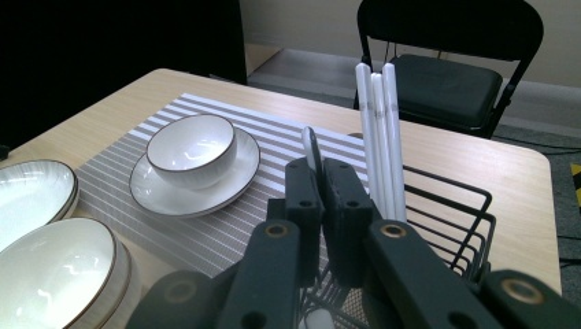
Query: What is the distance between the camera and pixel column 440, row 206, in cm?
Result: About 36.7cm
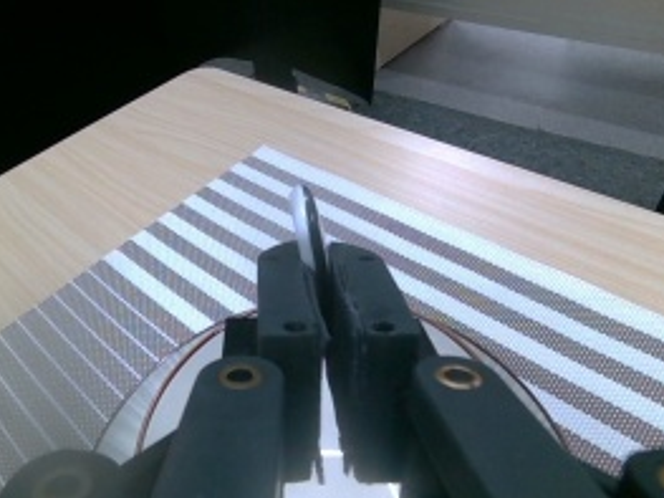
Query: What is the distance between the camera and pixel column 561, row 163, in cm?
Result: About 143.2cm
